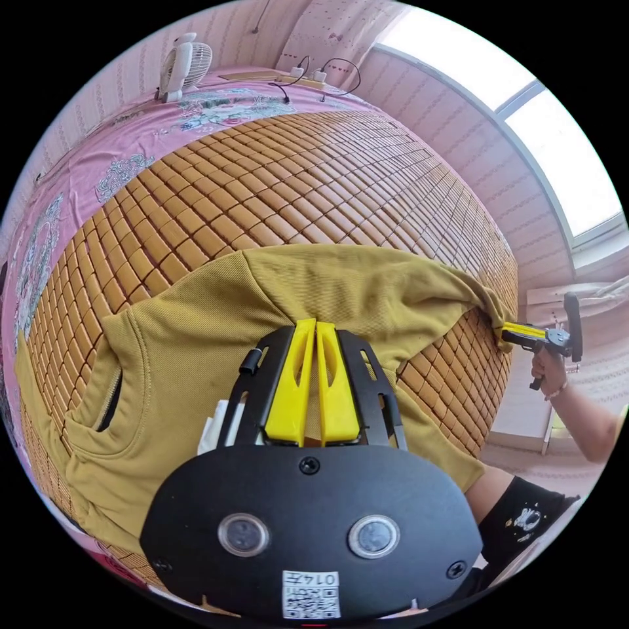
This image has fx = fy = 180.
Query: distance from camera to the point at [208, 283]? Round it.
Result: 16cm
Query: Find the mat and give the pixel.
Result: [262, 190]
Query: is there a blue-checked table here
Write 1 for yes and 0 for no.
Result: 0
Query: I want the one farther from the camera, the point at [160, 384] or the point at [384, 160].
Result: The point at [384, 160]
